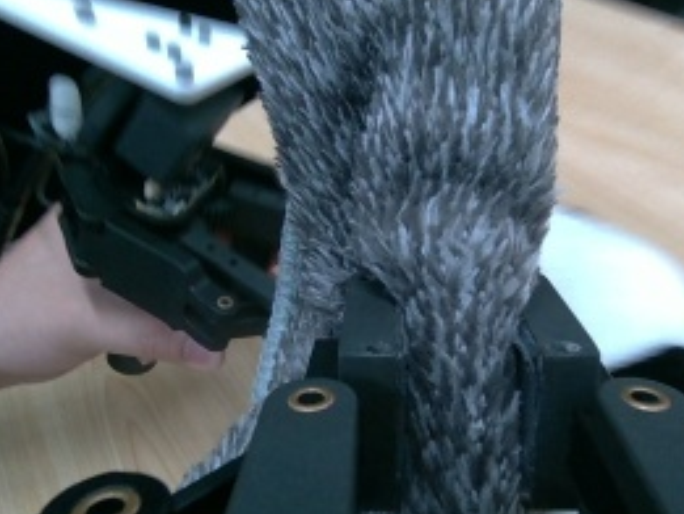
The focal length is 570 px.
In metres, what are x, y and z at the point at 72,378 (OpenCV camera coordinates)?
(-0.166, 0.076, 0.368)

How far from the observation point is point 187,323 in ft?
0.65

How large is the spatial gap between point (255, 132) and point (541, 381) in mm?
429

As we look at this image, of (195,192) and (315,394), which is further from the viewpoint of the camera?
(195,192)

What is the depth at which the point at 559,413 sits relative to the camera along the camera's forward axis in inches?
2.92

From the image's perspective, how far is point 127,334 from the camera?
224 millimetres

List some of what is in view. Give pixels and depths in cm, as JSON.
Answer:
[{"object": "grey fabric", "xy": [420, 158], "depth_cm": 9.0}]

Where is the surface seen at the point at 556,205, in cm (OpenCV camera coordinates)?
(13.3, -3.1, 34.2)

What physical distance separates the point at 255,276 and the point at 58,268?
0.08m

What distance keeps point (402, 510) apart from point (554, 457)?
0.02 metres

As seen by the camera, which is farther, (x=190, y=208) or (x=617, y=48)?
(x=617, y=48)

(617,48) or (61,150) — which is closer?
(61,150)

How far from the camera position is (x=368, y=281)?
96mm

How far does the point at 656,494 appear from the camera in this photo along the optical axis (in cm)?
5.2

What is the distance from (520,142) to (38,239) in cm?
20.9

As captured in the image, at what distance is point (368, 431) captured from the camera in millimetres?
76

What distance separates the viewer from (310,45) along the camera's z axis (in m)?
0.10

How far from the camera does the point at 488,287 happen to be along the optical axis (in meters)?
0.08
